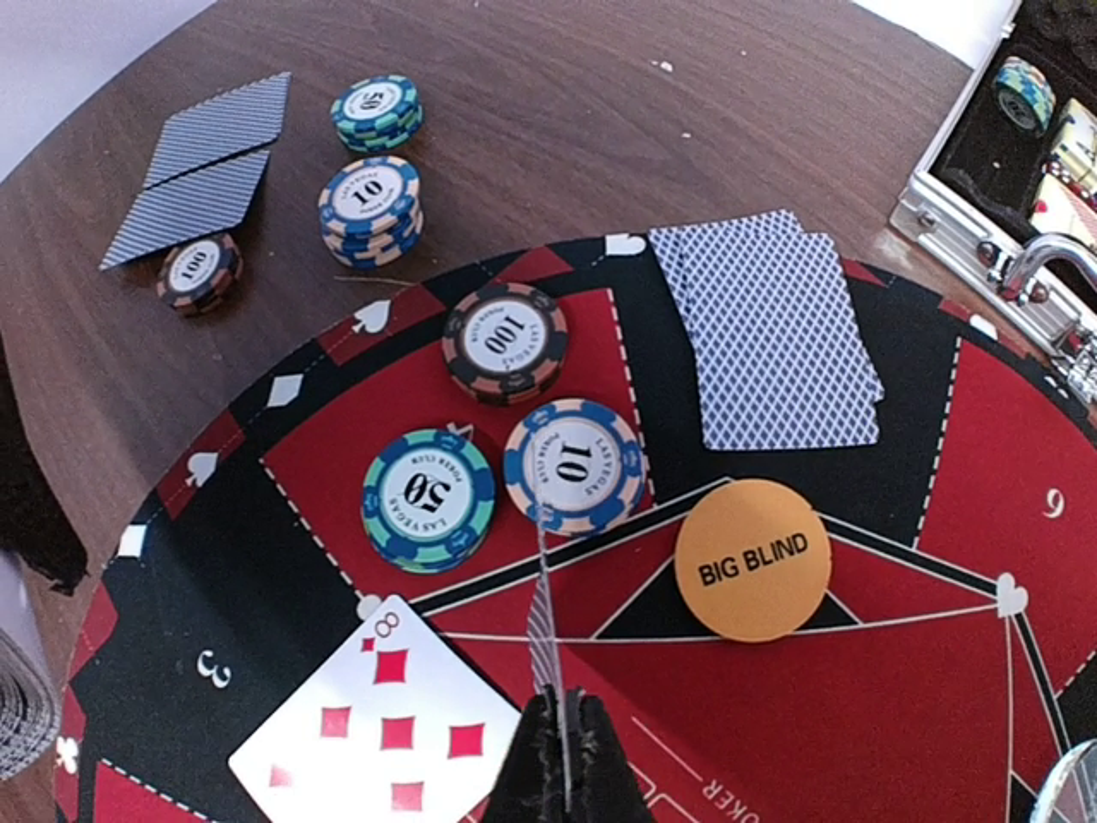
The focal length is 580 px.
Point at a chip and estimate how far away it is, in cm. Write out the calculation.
Pixel: (573, 458)
Edges: (504, 475), (643, 458)
Size in the image = √((643 - 504)² + (475 - 458)²) = 140 px
True size ≈ 4.0 cm
Distance = focal length · true size / size in the image = 580 · 4.0 / 140 = 16.6 cm
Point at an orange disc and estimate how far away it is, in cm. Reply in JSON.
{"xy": [751, 552], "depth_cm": 16.0}
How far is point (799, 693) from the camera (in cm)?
14.6
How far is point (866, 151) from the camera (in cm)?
22.9
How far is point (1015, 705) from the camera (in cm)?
13.6
